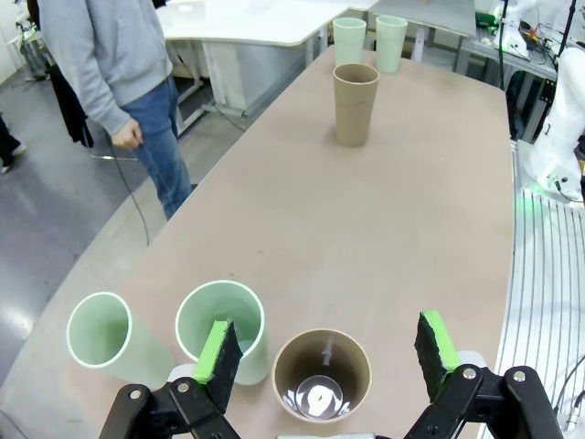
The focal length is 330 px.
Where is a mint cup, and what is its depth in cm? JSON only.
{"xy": [348, 29], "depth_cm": 74.0}
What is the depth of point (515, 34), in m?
1.360
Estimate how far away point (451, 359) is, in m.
0.096
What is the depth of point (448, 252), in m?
0.515
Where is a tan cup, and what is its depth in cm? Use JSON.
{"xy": [358, 116], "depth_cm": 61.4}
